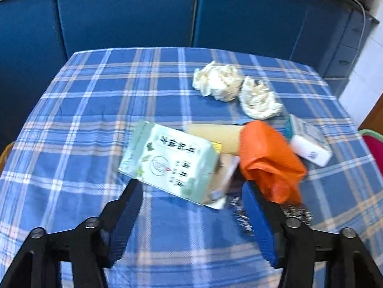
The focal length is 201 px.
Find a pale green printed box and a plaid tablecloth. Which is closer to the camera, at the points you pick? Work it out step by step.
Pale green printed box: at (168, 160), depth ≈ 17.7 cm
Plaid tablecloth: at (75, 136), depth ≈ 22.5 cm
Comparison: 17.7 < 22.5
Answer: pale green printed box
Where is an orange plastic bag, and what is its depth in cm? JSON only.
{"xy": [269, 158], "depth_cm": 15.4}
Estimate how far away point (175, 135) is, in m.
0.18
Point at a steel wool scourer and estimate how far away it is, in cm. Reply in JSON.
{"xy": [239, 217], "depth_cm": 16.7}
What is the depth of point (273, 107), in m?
0.24
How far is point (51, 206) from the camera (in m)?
0.16
